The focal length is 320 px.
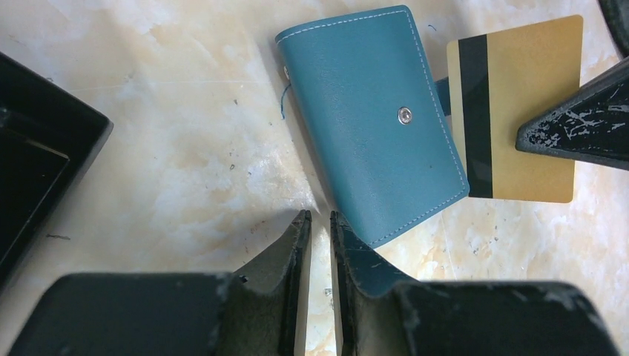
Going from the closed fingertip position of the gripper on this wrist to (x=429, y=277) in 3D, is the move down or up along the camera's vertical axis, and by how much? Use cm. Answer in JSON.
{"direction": "down", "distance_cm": 3.9}

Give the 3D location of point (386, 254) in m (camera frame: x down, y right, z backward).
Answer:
(0.042, 0.037, -0.174)

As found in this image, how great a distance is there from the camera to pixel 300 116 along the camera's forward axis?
15.4 centimetres

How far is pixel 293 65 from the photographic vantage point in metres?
0.14

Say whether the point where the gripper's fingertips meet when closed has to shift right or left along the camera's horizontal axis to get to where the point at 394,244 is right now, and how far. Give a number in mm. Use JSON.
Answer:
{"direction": "right", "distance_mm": 41}

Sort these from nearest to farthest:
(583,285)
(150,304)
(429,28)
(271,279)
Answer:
(150,304) → (271,279) → (429,28) → (583,285)

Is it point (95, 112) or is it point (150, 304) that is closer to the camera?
point (150, 304)

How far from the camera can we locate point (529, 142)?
0.489ft

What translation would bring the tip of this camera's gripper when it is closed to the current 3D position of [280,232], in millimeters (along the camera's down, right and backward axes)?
(6, -18, 0)

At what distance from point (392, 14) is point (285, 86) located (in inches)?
2.48

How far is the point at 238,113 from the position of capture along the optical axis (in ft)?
0.47

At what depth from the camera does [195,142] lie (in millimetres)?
134

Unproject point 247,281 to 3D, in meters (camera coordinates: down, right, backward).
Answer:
(0.024, -0.017, -0.074)

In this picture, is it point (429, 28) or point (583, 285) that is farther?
point (583, 285)

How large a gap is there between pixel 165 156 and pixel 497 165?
0.521 ft

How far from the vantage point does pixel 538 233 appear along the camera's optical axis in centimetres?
23.2

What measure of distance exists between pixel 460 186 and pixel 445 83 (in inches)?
2.20

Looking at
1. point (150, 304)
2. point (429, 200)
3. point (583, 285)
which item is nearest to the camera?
point (150, 304)

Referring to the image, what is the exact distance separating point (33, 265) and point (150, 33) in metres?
0.10

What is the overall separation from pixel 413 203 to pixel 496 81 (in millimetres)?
71

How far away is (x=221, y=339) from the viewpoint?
0.03 meters

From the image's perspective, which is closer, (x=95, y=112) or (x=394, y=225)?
(x=95, y=112)

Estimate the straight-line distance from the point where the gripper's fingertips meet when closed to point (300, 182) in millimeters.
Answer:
20

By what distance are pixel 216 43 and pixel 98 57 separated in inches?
1.79

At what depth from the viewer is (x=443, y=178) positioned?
164 millimetres

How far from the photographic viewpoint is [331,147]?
138mm

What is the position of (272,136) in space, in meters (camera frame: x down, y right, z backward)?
(-0.019, -0.022, -0.149)
